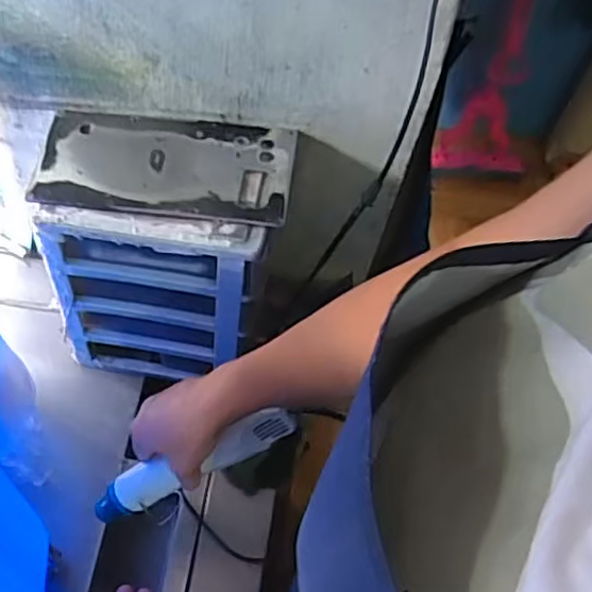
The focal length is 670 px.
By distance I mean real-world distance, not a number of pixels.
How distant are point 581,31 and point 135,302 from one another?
1499 millimetres

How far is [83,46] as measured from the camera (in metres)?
0.642

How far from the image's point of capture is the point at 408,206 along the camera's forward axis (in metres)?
0.827

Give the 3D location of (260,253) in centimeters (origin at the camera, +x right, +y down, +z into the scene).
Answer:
(-3.5, -3.3, 61.2)

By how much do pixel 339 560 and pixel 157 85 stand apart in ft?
1.742

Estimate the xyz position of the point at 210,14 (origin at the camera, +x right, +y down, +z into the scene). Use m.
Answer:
(-0.079, -0.232, 0.615)

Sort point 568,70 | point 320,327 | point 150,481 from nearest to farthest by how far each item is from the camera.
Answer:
point 320,327 < point 150,481 < point 568,70

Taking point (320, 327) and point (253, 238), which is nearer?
point (320, 327)

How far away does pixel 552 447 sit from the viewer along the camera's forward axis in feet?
0.828

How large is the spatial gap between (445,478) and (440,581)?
52 millimetres

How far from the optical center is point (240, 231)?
2.039 ft

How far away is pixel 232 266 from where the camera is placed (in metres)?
0.624

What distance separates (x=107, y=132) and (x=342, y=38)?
0.234 metres

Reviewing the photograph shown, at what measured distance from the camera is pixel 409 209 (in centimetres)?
83.5

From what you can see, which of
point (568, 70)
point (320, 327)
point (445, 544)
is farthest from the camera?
point (568, 70)

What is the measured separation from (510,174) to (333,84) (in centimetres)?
155.1

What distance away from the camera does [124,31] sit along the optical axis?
0.628 metres

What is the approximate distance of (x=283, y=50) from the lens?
63.7 centimetres

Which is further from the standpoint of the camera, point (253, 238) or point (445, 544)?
point (253, 238)

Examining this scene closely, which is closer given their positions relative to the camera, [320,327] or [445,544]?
[445,544]

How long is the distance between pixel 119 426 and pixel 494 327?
0.553 metres

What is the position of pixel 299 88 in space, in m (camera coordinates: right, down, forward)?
(-0.004, -0.183, 0.667)

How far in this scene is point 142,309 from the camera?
707mm
